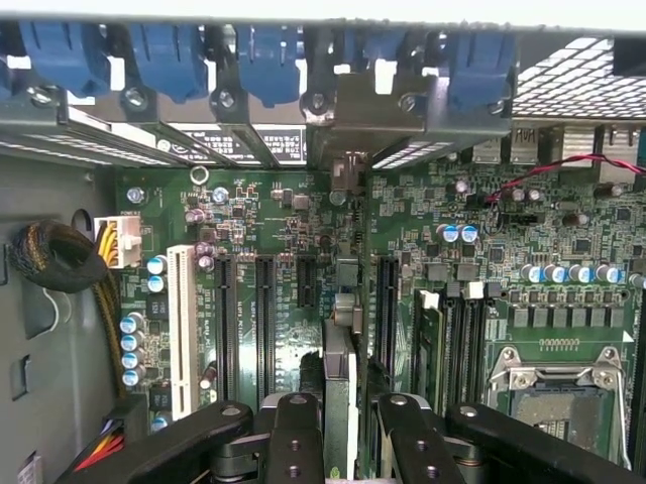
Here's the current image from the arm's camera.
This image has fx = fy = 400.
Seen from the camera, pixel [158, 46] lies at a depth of 0.074 metres.
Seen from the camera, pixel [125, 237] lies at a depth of 0.181 metres.
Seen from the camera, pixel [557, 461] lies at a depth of 0.078 metres.
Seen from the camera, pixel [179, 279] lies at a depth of 0.191 metres.
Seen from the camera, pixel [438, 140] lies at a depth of 0.102 metres.
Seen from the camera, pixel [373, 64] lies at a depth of 0.087 metres.
